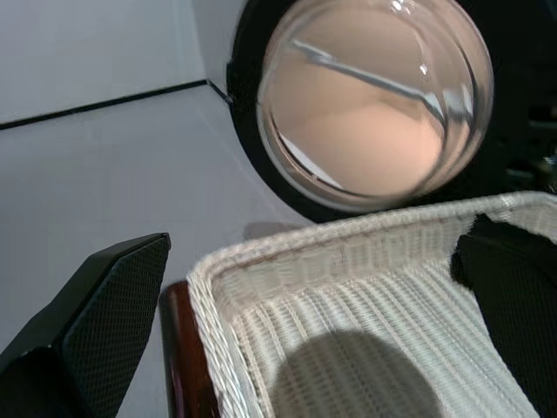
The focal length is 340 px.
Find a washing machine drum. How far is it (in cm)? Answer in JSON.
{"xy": [362, 97], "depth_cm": 39.8}
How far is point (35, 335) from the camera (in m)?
0.06
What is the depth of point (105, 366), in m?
0.07
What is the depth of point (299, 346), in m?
0.29
